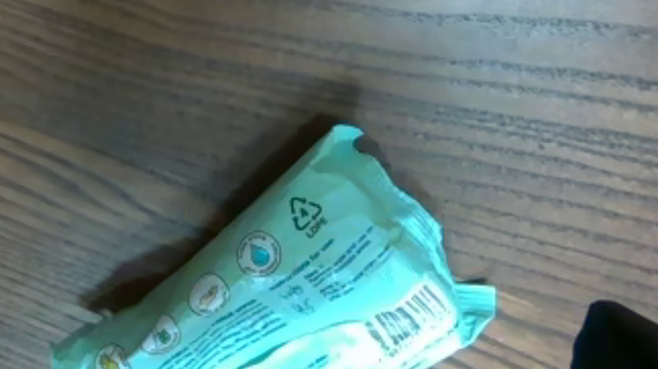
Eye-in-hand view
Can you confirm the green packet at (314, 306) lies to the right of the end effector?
Yes.
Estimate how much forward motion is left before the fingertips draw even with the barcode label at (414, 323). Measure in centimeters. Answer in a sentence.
Measured along the approach axis, the fingertips are short of the barcode label at (414, 323) by 7.7cm.
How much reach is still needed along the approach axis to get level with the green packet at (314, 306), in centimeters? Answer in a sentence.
Along the tool axis, the green packet at (314, 306) sits beyond the tool tip by 7.6cm.
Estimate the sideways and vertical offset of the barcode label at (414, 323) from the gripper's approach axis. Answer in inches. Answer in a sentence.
In the gripper's own frame, pointing the fingers straight at the barcode label at (414, 323) calls for a shift of 1.9in right and 2.9in down.
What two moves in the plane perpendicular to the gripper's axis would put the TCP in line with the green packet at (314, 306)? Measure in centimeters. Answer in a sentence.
The alignment correction needed for the green packet at (314, 306) in the gripper's frame is 1.9cm right and 6.8cm down.
